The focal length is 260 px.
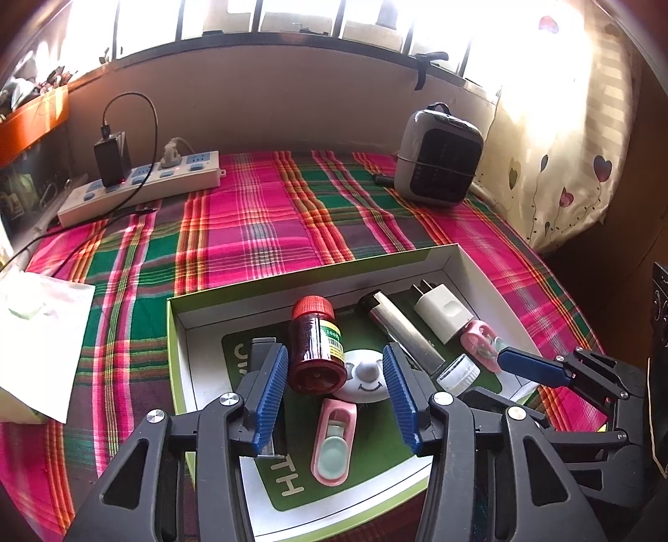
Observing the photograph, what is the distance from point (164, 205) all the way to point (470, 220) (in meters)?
0.422

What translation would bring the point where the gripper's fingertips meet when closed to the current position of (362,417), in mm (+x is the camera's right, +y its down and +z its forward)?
(18, 47, 11)

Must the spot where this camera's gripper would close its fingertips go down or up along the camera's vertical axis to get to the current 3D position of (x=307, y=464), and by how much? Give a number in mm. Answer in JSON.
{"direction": "down", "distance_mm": 66}

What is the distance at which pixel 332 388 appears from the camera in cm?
13.0

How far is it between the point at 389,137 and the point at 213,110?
34.0cm

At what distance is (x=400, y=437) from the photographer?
135 millimetres

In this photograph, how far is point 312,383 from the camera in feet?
0.433

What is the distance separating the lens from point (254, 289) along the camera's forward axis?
6.21 inches

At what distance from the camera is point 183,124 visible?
33.4 centimetres

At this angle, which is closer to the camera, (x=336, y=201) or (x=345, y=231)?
(x=345, y=231)

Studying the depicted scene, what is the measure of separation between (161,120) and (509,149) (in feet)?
2.359

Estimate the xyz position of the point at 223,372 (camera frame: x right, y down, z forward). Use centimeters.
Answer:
(-6.9, 5.6, 14.5)

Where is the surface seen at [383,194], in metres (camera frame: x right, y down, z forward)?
(0.070, -0.124, 0.339)

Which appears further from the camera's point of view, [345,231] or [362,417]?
[345,231]

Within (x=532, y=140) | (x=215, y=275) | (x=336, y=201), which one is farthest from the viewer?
(x=532, y=140)

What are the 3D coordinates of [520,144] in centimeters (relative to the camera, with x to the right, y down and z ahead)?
(41.7, -31.1, 39.5)

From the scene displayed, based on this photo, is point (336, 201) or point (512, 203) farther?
point (512, 203)

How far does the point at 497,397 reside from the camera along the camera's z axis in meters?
0.109

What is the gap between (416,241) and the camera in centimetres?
27.6

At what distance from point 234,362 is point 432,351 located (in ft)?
0.441

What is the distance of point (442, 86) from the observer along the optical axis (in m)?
0.379

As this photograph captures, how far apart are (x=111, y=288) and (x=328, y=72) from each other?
451 millimetres

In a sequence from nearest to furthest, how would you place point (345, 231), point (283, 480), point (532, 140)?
point (283, 480) < point (345, 231) < point (532, 140)

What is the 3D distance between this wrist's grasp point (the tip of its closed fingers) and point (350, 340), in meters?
0.048

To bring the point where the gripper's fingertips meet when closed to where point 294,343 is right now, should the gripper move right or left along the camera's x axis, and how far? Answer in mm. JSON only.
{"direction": "left", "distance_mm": 21}

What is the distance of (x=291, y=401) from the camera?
141 mm

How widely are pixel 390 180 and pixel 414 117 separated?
109 millimetres
